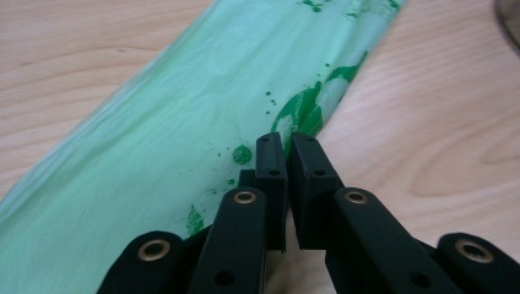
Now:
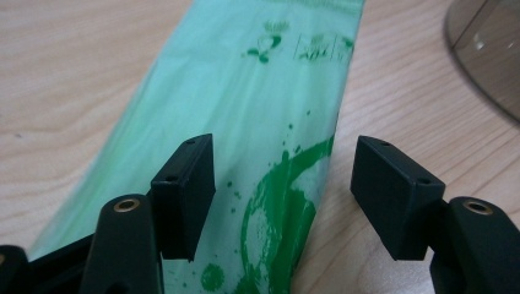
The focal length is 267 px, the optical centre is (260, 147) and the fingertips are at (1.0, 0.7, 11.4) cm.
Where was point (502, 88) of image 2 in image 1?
out of view
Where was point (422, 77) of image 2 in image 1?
[471, 40]
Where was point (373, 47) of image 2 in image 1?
[429, 12]
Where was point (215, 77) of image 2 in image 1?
[270, 14]
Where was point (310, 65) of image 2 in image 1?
[355, 20]
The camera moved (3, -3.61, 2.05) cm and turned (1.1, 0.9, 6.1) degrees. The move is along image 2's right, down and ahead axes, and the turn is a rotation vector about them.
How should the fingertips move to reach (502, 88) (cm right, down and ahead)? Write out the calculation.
Same point in image 1: out of view, so can't triangulate
Depth ~ 13.2 cm
Right of the camera = (x - centre x) * depth / focal length = (502 - 260) * 13.2 / 267 = 12.0 cm
Down from the camera = (y - centre y) * depth / focal length = (88 - 147) * 13.2 / 267 = -2.9 cm
From the fingertips = (right, down, depth) - fingertips = (12.0, -2.9, 13.2) - (1.0, 0.7, 11.4) = (11.0, -3.6, 1.8) cm
Would closing now pinch that exact spot? no
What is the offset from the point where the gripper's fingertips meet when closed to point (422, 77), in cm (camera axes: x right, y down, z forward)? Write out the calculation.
Same point in image 1: (471, 40)
Lens distortion: small
Without the rotation = (471, 40) rotated by (-1.1, -0.9, -6.1) degrees = (451, 26)
Disparity in y = 26 - 77 = -51 px
Pixels from centre = 26 - 147 = -121 px
Depth = (focal length * move down - pixels from centre * move ahead) / disparity = (267 * (-3.61) - (-121) * 2.05) / (-51) = (-963.87 - (-248.05)) / (-51) = -715.82 / (-51) = 14.0 cm
Right of the camera = (x - centre x) * depth / focal length = (422 - 260) * 14.0 / 267 = 8.5 cm
Down from the camera = (y - centre y) * depth / focal length = (77 - 147) * 14.0 / 267 = -3.7 cm
From the fingertips = (right, down, depth) - fingertips = (8.5, -3.7, 14.0) - (1.0, 0.7, 11.4) = (7.5, -4.4, 2.6) cm
Would closing now pinch that exact spot? no
